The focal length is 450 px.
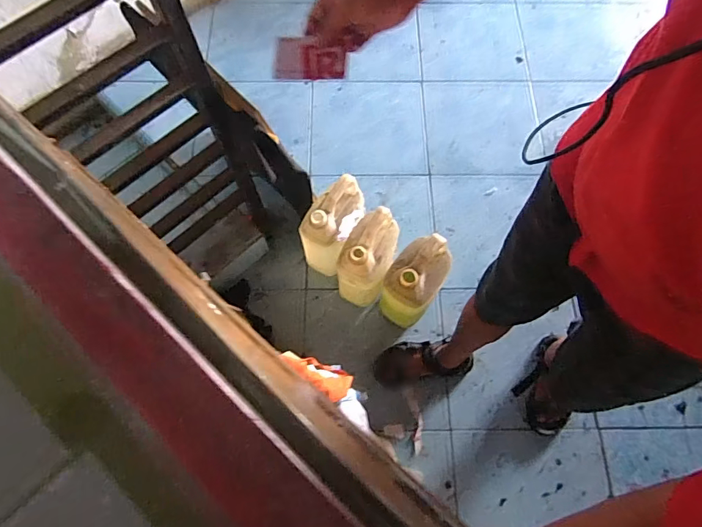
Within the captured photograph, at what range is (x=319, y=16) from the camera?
19.48 inches

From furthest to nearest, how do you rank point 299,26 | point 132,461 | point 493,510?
1. point 299,26
2. point 493,510
3. point 132,461

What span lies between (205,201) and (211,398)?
0.937m

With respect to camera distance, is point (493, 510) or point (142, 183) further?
point (493, 510)

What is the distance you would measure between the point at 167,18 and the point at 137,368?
66.5 cm

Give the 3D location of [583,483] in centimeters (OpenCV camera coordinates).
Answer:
(59.6, 56.4, 113.2)

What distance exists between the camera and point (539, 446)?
1171mm

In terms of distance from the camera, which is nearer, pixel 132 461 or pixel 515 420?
pixel 132 461

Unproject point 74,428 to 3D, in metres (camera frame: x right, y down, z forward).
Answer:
(-0.153, 0.092, 0.250)

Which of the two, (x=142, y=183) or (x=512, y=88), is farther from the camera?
(x=512, y=88)

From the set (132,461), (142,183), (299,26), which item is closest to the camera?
(132,461)

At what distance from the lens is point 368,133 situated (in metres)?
1.558

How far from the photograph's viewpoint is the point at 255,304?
129.7cm

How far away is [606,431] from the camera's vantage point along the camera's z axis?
117.9cm

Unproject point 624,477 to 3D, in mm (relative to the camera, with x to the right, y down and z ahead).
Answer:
(705, 552, 1137)

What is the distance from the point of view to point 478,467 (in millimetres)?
1160

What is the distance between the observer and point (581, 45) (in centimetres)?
168.2

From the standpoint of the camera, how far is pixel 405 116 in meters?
1.576

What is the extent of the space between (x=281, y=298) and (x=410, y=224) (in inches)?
18.31

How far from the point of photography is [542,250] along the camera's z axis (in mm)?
656

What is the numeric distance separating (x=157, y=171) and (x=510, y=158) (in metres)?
1.106

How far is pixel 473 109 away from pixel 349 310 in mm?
862

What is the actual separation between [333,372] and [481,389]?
55.1 centimetres
